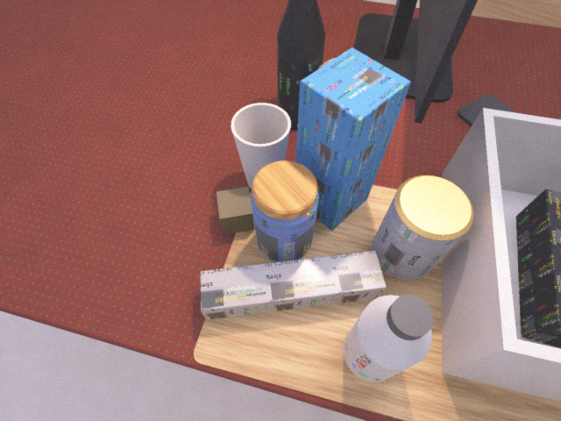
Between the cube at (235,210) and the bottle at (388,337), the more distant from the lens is the cube.
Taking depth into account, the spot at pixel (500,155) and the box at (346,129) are 9.6 in apart.
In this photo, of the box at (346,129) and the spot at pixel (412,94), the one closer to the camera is the box at (346,129).
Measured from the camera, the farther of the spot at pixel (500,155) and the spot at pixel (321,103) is the spot at pixel (500,155).
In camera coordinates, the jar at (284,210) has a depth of 13.1 in.
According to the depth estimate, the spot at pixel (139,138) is 21.2 in from the camera.
